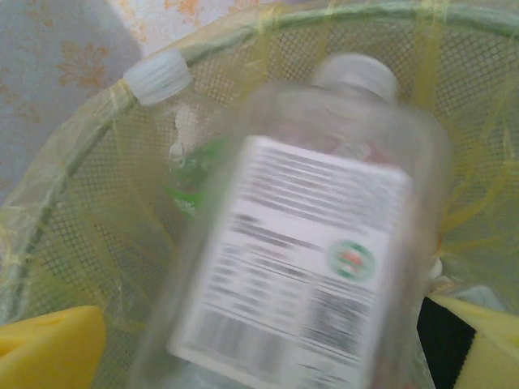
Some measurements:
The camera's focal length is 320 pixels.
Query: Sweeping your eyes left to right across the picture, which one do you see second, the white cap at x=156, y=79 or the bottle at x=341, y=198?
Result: the bottle
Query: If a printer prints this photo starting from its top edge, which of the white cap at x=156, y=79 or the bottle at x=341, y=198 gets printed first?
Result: the white cap
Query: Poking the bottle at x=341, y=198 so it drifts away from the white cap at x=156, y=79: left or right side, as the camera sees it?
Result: left
